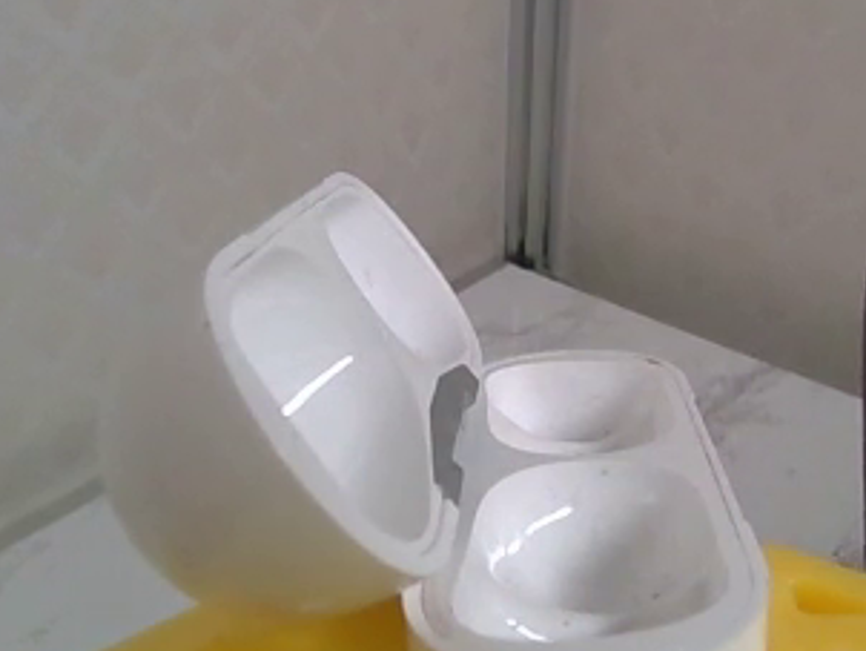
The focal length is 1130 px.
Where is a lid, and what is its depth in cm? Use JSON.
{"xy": [282, 471], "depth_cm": 6.2}
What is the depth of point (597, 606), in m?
0.07
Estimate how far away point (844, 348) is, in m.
0.84
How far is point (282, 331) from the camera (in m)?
0.07
